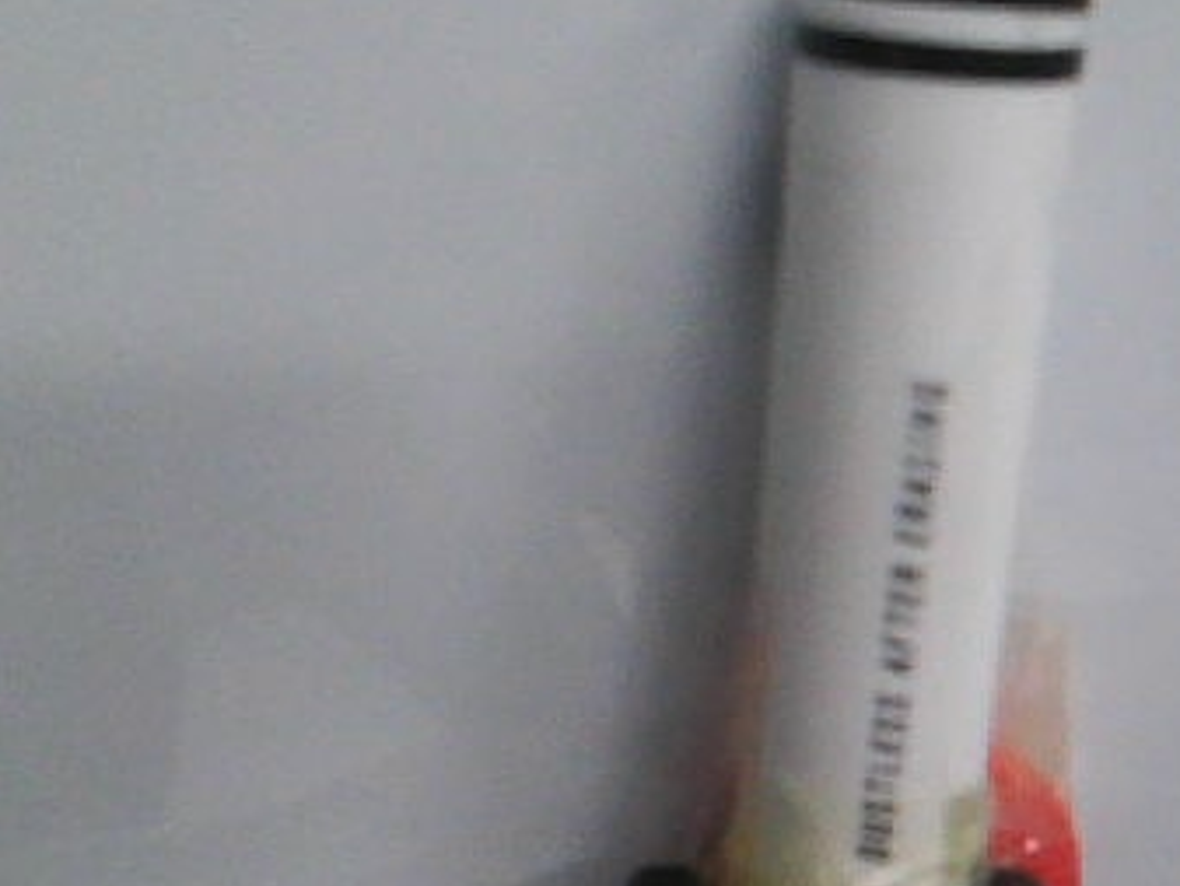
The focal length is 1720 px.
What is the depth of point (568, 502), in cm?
10.7
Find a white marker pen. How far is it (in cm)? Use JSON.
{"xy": [943, 8], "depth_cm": 8.9}
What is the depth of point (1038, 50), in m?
0.09
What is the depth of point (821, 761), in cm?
10.1
